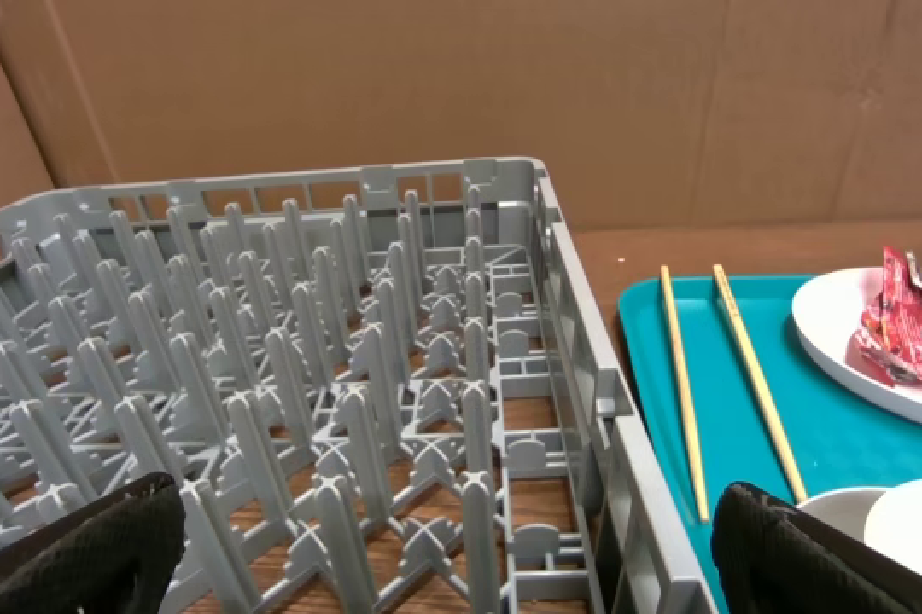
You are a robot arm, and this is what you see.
Fingertips to the teal tray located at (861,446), what's the distance? Report lengths in cm.

31.7

